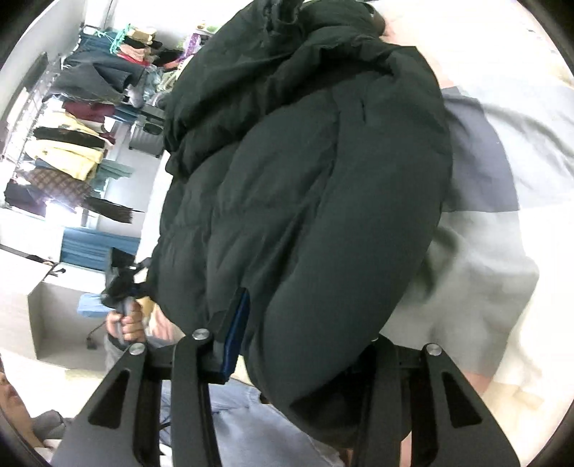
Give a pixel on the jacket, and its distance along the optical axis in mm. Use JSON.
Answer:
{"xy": [305, 172], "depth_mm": 177}

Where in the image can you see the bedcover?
(502,234)

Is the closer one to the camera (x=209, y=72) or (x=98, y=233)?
(x=209, y=72)

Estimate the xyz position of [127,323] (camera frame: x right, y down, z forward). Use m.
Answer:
(-0.289, 0.154, 0.309)

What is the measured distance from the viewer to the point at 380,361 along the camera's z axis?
72mm

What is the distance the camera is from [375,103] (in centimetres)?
15.2

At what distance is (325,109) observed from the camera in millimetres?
189

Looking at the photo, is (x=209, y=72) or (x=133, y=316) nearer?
(x=209, y=72)

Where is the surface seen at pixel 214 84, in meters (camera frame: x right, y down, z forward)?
(-0.096, -0.207, 0.237)

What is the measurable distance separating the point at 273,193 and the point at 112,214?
1.515 metres

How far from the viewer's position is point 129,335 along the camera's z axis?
0.304 metres

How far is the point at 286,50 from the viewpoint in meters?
0.183

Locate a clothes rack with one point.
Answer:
[72,119]

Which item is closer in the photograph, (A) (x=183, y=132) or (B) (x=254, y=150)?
(B) (x=254, y=150)

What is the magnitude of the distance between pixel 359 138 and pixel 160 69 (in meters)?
2.166

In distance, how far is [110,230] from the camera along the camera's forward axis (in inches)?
67.22

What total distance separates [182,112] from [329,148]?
0.900 ft

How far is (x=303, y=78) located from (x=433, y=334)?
0.267m

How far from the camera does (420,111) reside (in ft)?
0.395

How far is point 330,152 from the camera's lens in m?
0.172
